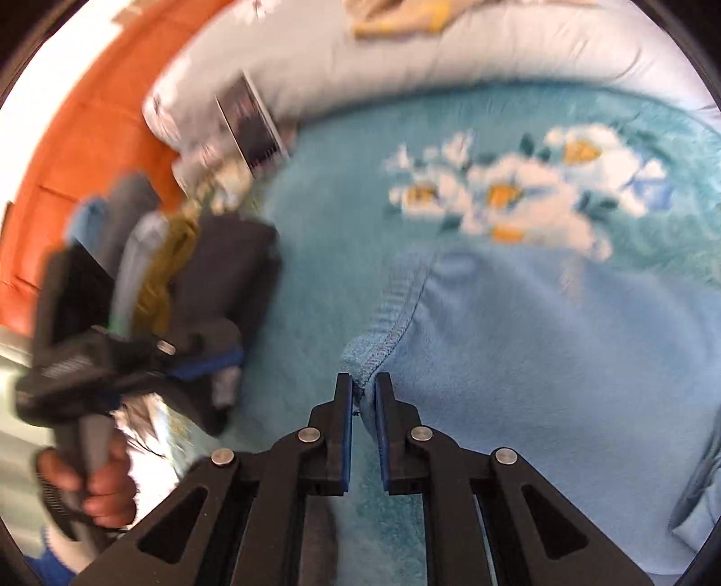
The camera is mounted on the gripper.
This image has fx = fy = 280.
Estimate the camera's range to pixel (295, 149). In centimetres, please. approx. 34.4 centimetres
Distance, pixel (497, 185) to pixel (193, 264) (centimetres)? approx. 26.3 centimetres
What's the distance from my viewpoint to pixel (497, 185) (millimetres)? approx. 166 millimetres
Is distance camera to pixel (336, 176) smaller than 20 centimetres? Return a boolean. false
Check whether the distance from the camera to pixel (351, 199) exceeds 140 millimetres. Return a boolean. true
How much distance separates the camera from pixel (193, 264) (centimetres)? approx. 21.9 centimetres
